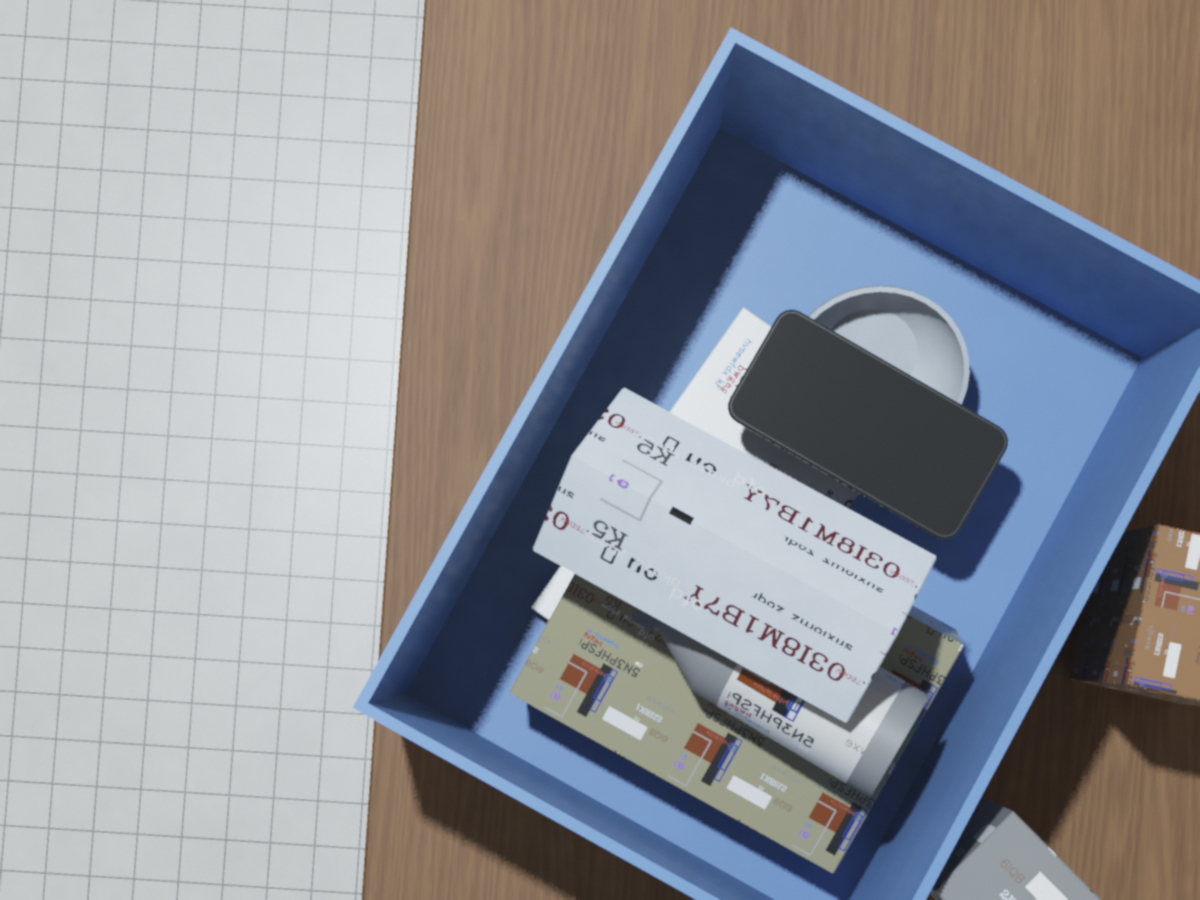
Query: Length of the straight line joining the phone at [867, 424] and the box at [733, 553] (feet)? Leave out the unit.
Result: 0.6
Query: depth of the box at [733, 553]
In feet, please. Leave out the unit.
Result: 4.2
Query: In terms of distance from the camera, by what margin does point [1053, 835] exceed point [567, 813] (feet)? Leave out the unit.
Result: 0.7
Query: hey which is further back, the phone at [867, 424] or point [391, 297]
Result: point [391, 297]
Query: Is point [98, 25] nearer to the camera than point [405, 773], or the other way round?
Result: point [405, 773]
